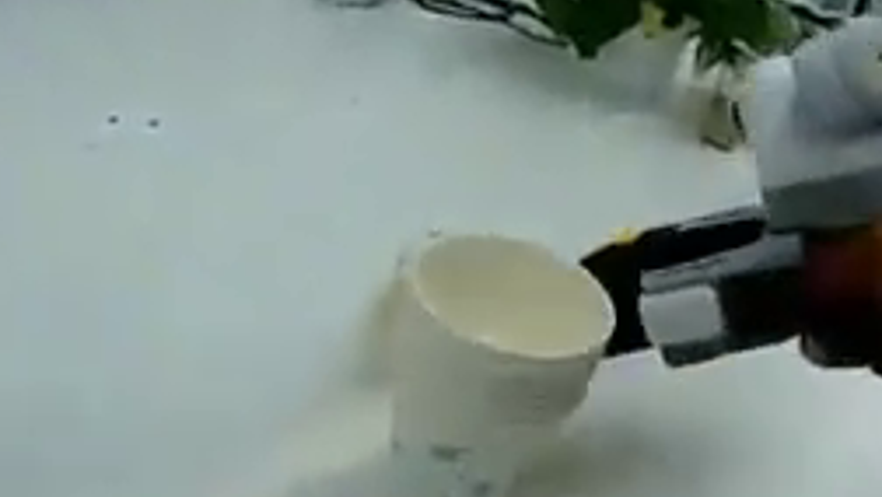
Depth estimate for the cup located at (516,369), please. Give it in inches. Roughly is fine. About 9 inches
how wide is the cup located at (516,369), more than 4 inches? No
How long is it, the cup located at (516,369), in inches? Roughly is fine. About 4 inches
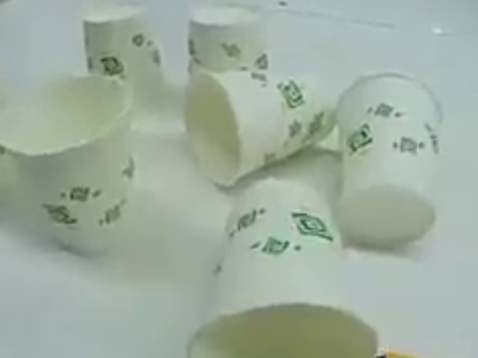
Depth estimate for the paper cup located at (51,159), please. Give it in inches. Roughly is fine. About 8 inches
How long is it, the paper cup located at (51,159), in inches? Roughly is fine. About 4 inches
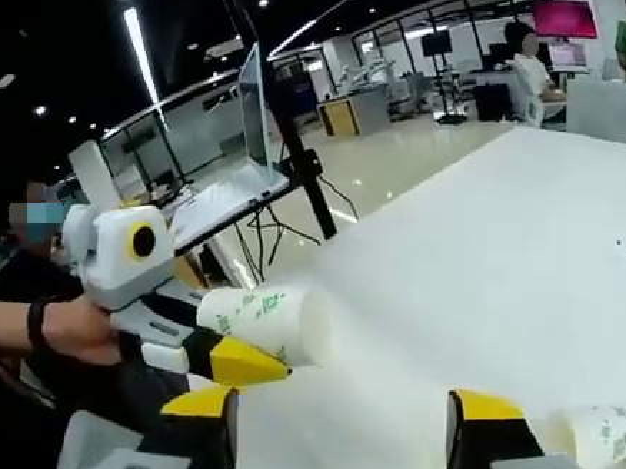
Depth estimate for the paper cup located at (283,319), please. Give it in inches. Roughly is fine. About 7 inches
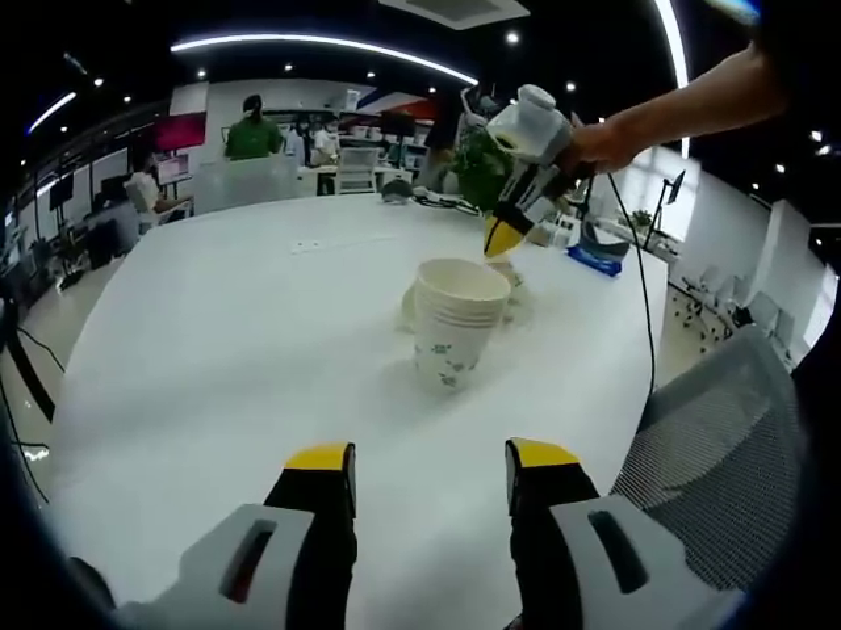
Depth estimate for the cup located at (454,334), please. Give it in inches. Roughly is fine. About 8 inches
